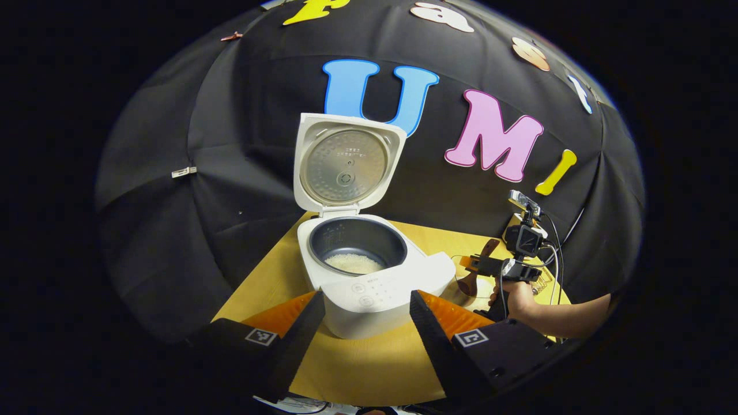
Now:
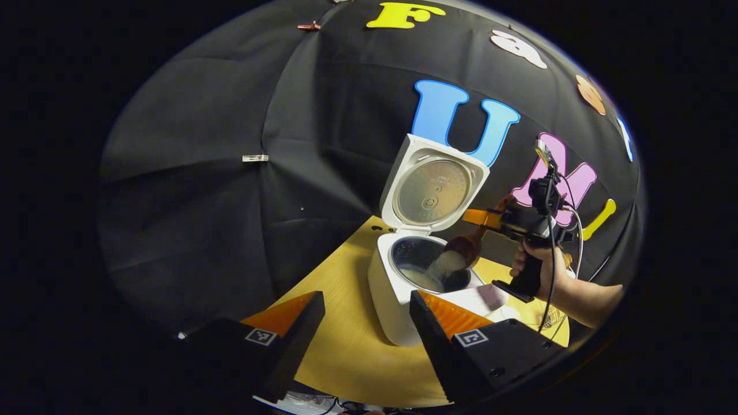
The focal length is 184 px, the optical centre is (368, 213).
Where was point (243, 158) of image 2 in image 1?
[172, 174]
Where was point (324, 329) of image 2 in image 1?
hidden
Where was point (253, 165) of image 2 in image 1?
[184, 179]
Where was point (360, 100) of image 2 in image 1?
[272, 93]
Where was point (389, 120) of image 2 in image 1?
[303, 107]
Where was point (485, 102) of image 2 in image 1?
[398, 70]
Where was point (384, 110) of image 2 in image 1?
[295, 98]
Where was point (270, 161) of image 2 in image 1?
[198, 172]
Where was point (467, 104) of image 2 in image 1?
[379, 74]
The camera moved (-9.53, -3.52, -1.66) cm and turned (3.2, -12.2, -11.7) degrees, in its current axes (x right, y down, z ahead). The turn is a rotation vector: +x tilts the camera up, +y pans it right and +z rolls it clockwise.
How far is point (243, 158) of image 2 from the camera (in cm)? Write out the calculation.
In image 1: (172, 174)
Lens distortion: too large to triangulate
Depth: about 46.4 cm
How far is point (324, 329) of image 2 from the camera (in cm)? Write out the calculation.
In image 1: hidden, so can't triangulate
Depth: about 29.3 cm
